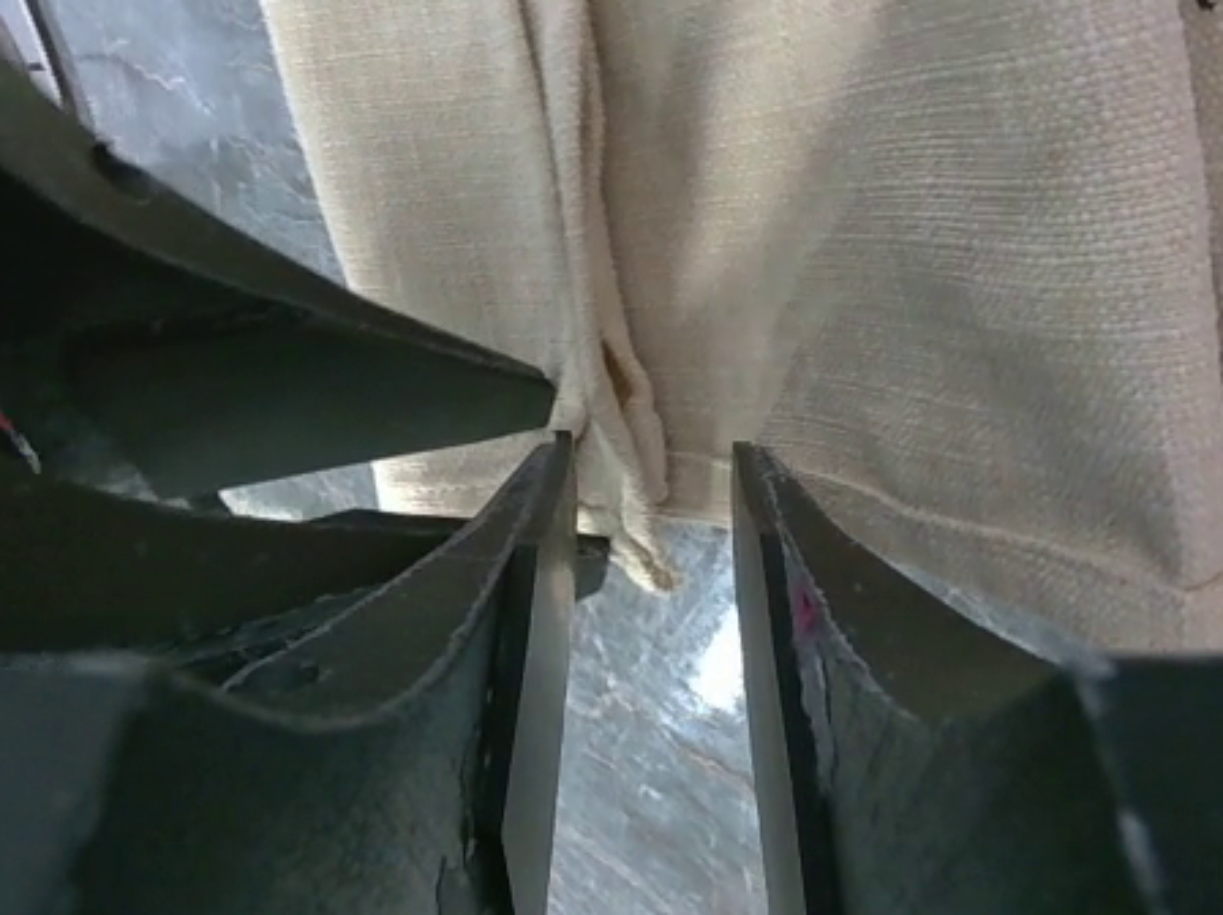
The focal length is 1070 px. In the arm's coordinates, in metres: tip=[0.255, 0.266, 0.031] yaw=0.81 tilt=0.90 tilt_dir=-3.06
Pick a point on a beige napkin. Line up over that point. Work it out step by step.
Beige napkin: pixel (832, 61)
Going straight down, the gripper lands at: (653, 472)
Error right in the picture ≈ 0.020 m
Error up in the picture ≈ 0.056 m
Picture right, in the arm's axes = (cos(yaw), sin(yaw)) = (cos(0.81), sin(0.81)) = (0.689, 0.724)
Picture up, in the arm's axes = (-sin(yaw), cos(yaw)) = (-0.724, 0.689)
Move = error right * picture right + error up * picture up = 0.020 * (0.689, 0.724) + 0.056 * (-0.724, 0.689) = (-0.027, 0.053) m
Target = tip + move = (0.255, 0.266) + (-0.027, 0.053) = (0.228, 0.319) m
Distance to move = sqrt((-0.027)^2 + 0.053^2) = 0.059 m
Lined up already (within 0.02 m)? 0.059 >= 0.02, so no
